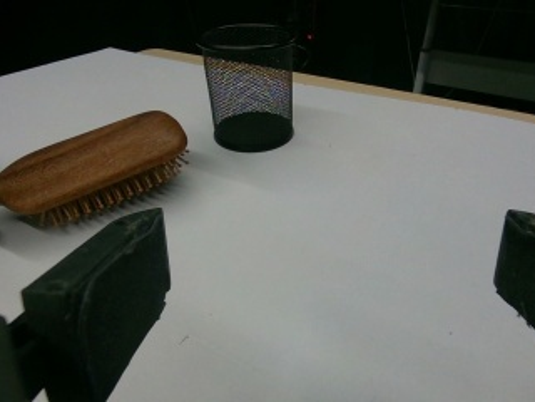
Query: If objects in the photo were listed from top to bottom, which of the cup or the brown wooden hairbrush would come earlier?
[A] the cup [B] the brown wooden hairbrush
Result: A
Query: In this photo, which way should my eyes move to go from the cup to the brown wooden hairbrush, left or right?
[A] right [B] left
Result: B
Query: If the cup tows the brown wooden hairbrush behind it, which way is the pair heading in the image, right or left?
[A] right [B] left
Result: A
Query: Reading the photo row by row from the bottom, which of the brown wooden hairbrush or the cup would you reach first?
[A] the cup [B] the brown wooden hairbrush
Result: B
